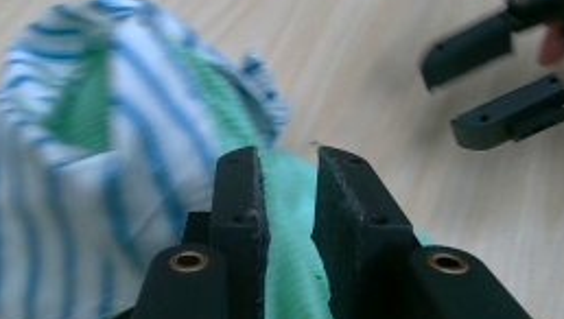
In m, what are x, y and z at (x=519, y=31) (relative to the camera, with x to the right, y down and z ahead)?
(0.100, -0.054, 0.207)

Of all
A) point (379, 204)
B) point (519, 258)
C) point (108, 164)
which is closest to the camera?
point (379, 204)

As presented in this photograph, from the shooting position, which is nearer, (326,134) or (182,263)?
(182,263)

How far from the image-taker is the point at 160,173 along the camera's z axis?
14.0 centimetres

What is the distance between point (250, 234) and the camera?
77 millimetres

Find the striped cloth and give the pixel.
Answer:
[88, 167]

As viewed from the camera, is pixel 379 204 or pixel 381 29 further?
pixel 381 29

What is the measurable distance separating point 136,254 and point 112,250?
0.034 feet

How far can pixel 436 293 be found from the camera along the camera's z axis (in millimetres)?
65

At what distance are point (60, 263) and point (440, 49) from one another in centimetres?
17.2

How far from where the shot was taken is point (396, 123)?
0.788 feet

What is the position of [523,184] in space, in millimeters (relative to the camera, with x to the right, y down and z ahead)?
(117, 12, 239)

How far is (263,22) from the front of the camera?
9.99 inches

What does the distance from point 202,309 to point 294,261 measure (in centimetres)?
10.7

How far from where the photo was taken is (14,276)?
157 mm

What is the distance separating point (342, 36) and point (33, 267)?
0.622ft

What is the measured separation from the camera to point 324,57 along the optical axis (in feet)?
0.824

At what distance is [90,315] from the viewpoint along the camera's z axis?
6.04 inches
